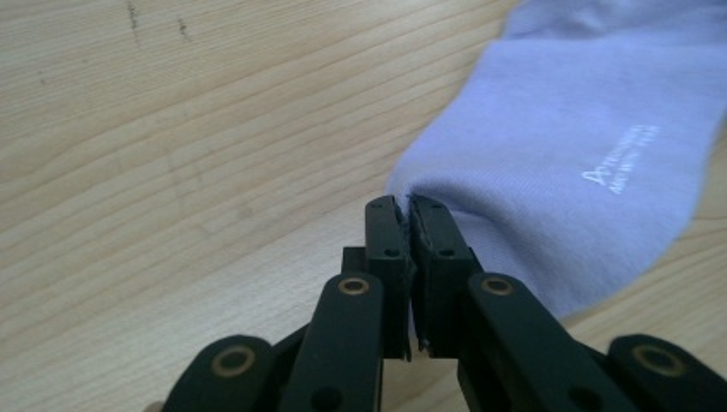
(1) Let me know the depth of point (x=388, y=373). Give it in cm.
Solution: roughly 11.6cm
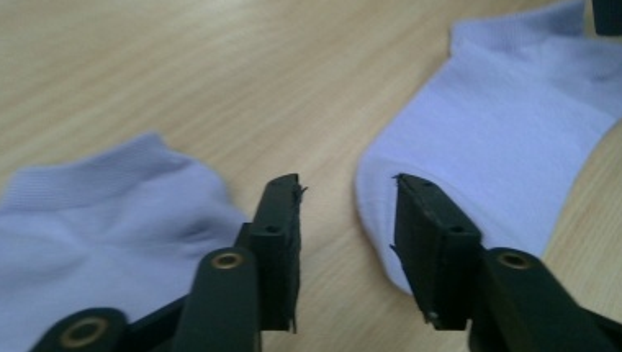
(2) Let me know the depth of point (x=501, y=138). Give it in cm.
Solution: roughly 16.9cm
